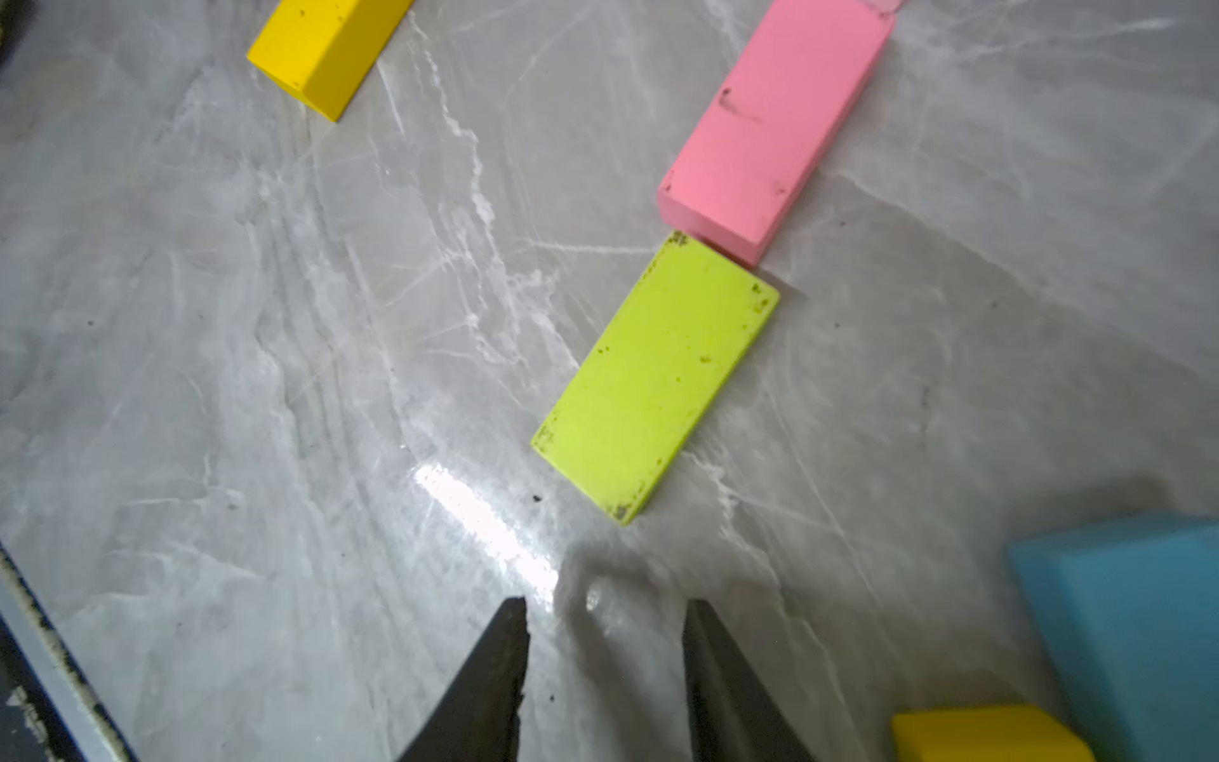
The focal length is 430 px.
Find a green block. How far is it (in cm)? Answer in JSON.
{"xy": [657, 377], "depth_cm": 10.0}
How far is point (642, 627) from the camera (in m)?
0.107
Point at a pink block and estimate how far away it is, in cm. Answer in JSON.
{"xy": [776, 127], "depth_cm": 10.1}
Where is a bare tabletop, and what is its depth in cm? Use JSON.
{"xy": [297, 342], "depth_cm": 14.1}
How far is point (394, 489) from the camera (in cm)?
12.6
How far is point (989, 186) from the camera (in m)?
0.103
